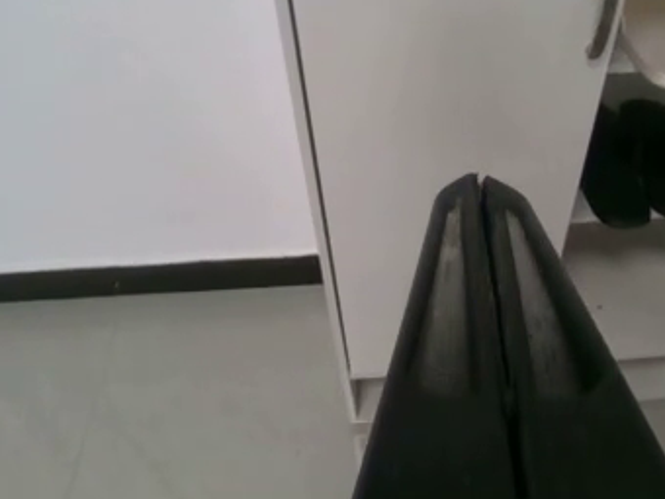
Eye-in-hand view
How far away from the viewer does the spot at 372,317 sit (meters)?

roughly 0.751 meters

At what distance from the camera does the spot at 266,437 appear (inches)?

roughly 38.7 inches

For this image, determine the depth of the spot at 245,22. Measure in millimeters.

roughly 784 millimeters

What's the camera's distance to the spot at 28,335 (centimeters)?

roughly 114.3 centimeters

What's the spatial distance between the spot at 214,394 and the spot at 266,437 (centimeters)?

roughly 11.4 centimeters

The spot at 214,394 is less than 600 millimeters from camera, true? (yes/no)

no

